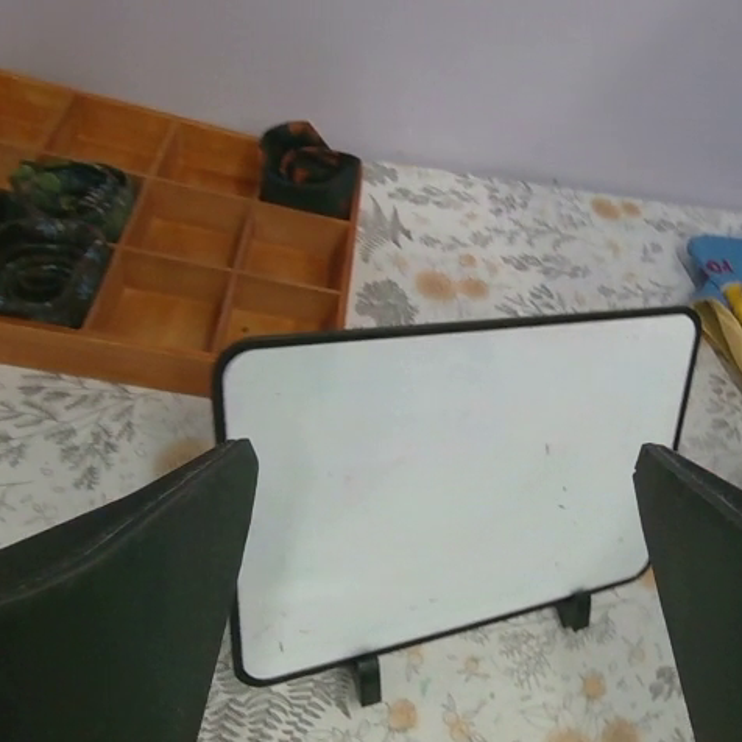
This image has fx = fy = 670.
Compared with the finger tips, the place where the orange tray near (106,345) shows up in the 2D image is higher.
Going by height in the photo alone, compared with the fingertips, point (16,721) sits lower.
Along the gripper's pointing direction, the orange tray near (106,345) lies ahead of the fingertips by 9 inches.
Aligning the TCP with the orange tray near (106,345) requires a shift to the left.
